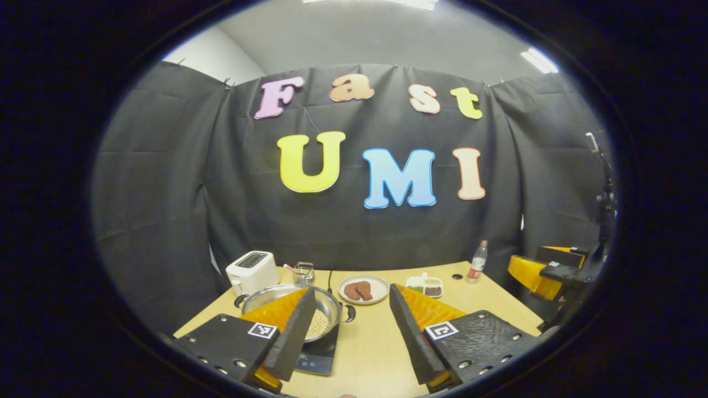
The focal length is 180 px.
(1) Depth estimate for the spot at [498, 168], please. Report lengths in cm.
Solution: Maybe 80.8cm.
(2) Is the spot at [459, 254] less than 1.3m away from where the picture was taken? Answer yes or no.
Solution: yes
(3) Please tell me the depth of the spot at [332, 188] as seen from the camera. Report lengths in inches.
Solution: The spot at [332, 188] sits about 34.2in away.
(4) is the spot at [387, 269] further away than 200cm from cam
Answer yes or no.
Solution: no
